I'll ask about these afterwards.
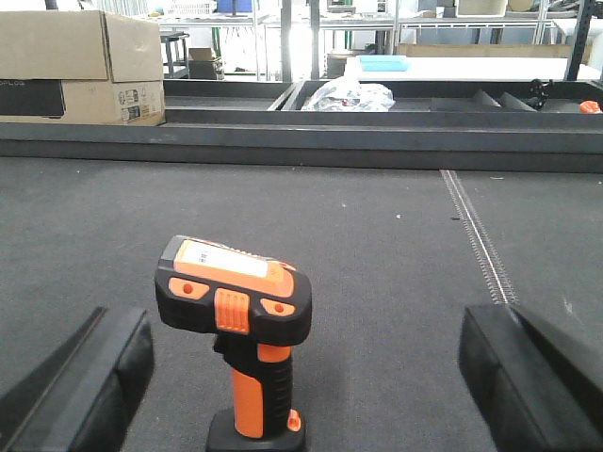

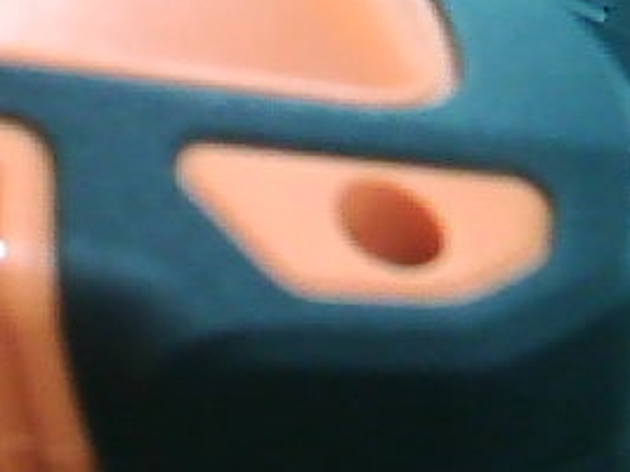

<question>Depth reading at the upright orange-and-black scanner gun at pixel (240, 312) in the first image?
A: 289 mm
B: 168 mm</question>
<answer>A</answer>
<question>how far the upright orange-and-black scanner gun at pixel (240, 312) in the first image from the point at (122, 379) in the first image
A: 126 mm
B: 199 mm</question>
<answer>B</answer>
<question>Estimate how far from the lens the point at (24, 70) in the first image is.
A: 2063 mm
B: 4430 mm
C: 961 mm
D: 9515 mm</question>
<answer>C</answer>
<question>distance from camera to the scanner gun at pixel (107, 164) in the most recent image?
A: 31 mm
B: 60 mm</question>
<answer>B</answer>
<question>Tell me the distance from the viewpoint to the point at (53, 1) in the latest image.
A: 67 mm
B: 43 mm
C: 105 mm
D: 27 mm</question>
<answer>A</answer>
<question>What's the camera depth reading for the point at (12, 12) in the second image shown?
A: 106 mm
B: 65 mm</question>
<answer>B</answer>
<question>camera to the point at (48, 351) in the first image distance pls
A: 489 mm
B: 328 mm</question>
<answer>A</answer>
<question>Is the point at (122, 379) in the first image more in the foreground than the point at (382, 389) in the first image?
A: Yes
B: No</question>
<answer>A</answer>
